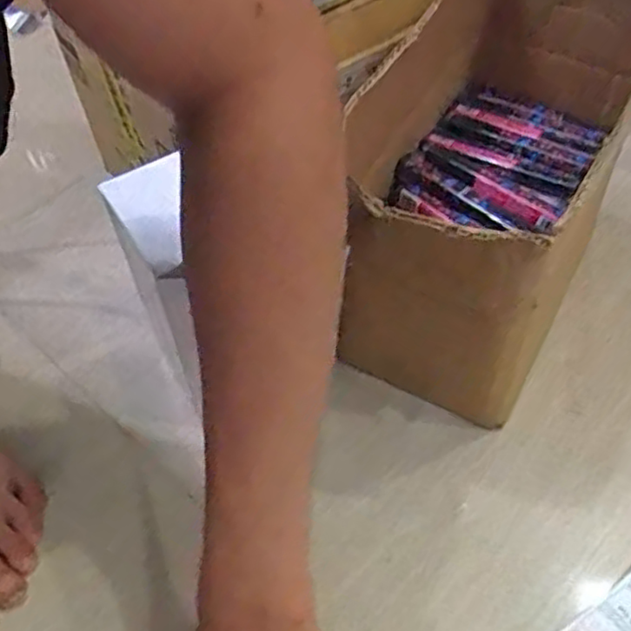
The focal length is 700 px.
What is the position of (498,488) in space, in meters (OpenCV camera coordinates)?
(0.136, 0.129, 0.513)

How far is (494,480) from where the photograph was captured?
1.698ft

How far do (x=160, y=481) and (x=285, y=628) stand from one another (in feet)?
0.70

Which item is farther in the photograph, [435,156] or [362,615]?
[435,156]

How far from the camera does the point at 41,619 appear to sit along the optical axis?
1.561 ft

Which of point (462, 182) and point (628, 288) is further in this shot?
point (628, 288)

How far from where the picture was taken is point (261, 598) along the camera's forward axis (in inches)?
13.23

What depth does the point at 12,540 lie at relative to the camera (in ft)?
1.60

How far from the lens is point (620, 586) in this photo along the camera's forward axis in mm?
462

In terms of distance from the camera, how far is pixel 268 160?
0.955 ft

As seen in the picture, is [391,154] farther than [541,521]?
Yes

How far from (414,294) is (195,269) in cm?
16.6

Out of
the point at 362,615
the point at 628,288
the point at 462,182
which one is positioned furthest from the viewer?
the point at 628,288

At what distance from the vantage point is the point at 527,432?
0.54 m

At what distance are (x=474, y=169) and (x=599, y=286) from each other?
0.17m

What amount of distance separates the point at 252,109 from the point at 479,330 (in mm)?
218

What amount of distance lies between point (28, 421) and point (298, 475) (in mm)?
323

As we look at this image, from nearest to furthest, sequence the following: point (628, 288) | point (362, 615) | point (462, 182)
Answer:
point (362, 615), point (462, 182), point (628, 288)

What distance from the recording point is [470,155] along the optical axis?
1.856 ft

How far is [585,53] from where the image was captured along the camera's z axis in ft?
1.86

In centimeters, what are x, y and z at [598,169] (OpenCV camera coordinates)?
(15.4, -7.9, 37.5)

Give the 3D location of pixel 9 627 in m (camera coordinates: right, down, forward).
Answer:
(-0.202, 0.206, 0.471)

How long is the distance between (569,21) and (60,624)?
1.910 feet
